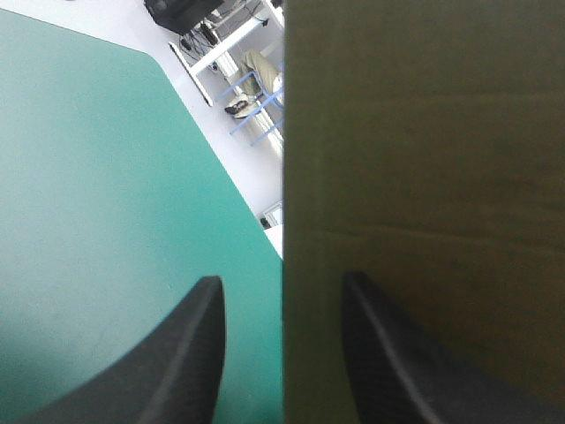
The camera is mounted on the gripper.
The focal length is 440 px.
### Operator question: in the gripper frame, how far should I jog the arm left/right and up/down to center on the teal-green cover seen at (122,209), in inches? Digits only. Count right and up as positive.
[-6.7, -4.7]

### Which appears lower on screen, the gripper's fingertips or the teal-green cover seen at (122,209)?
the gripper's fingertips

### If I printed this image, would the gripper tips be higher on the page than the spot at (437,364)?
yes

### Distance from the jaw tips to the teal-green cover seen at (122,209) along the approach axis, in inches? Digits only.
13.5

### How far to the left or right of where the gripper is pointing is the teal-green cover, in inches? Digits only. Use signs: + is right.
-6.7

